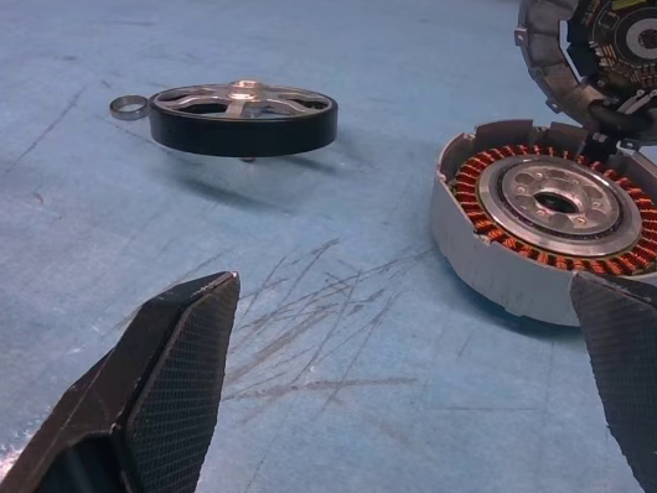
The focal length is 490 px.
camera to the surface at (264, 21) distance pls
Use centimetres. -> 36.2 centimetres
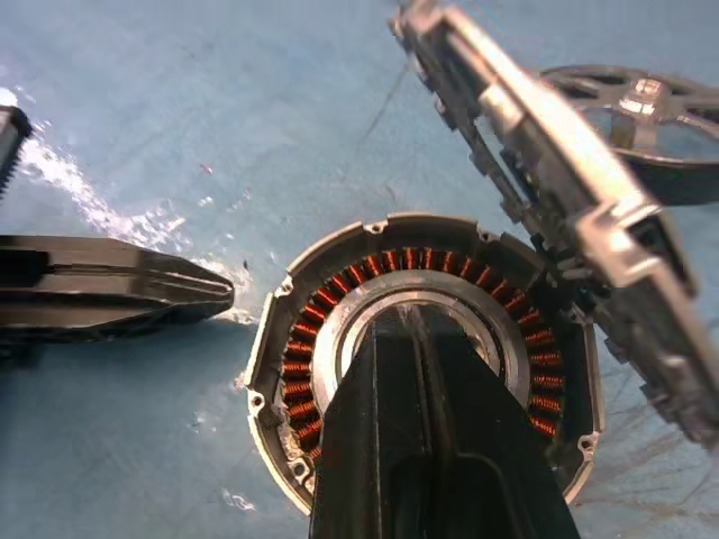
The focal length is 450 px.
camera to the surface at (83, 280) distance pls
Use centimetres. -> 13.5 centimetres
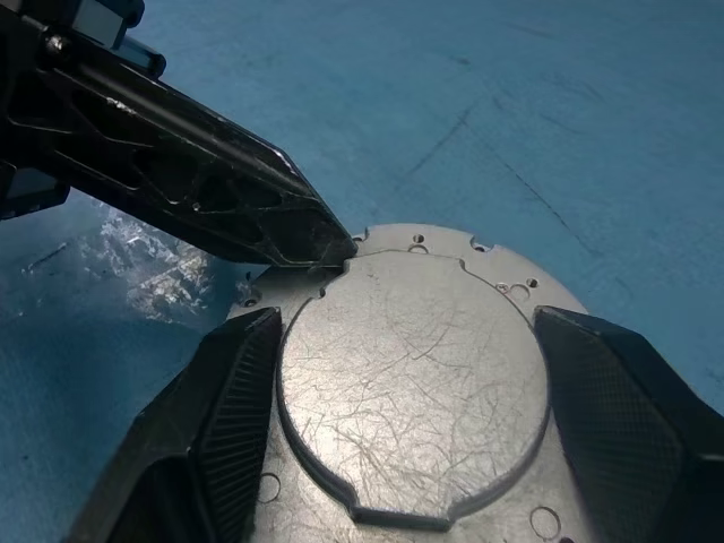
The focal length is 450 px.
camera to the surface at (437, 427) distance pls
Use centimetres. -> 8.4 centimetres
